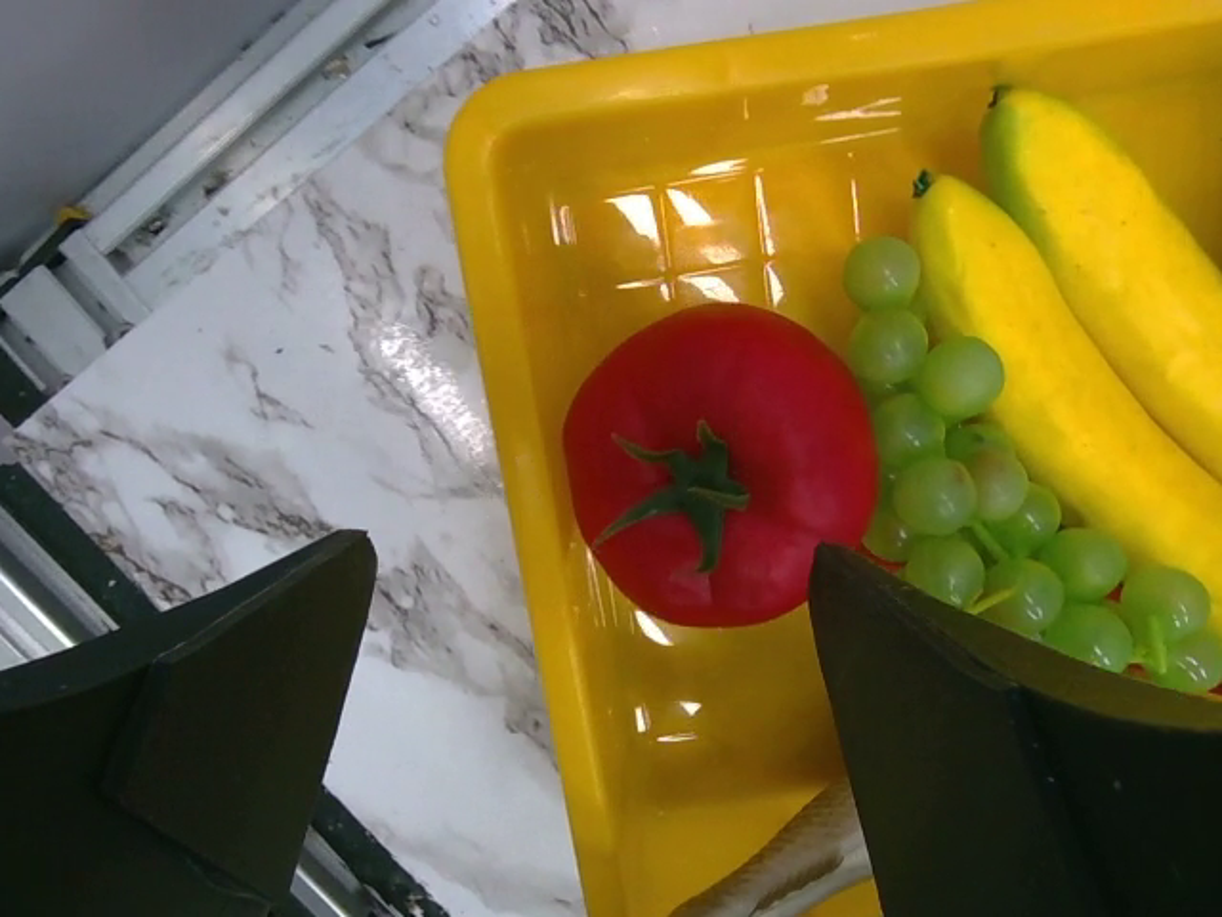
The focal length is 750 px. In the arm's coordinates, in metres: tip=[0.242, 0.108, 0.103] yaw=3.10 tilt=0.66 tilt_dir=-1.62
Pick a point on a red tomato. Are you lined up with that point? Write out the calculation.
Red tomato: at (718, 440)
Spot straight below the gripper: (589, 513)
Error right in the image ≈ 0.029 m
Error up in the image ≈ 0.021 m
Image right, in the arm's axes = (cos(yaw), sin(yaw)) = (cos(3.10), sin(3.10)) = (-0.999, 0.042)
Image up, in the arm's axes = (-sin(yaw), cos(yaw)) = (-0.042, -0.999)
Move = error right · image right + error up · image up = 0.029 · (-0.999, 0.042) + 0.021 · (-0.042, -0.999) = (-0.030, -0.020) m
Target = tip + move = (0.242, 0.108) + (-0.030, -0.020) = (0.212, 0.088) m
Distance to move = √((-0.030)² + (-0.020)²) = 0.036 m
Lined up (within 0.02 m)? 0.036 ≥ 0.02, so no
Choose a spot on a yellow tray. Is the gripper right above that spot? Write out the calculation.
Yellow tray: at (631, 190)
Spot straight below the gripper: (589, 513)
Error right in the image ≈ 0.012 m
Error up in the image ≈ 0.083 m
Image right, in the arm's axes = (cos(yaw), sin(yaw)) = (cos(3.10), sin(3.10)) = (-0.999, 0.042)
Image up, in the arm's axes = (-sin(yaw), cos(yaw)) = (-0.042, -0.999)
Move = error right · image right + error up · image up = 0.012 · (-0.999, 0.042) + 0.083 · (-0.042, -0.999) = (-0.015, -0.082) m
Target = tip + move = (0.242, 0.108) + (-0.015, -0.082) = (0.227, 0.026) m
Distance to move = √((-0.015)² + (-0.082)²) = 0.083 m
Lined up (within 0.02 m)? 0.083 ≥ 0.02, so no
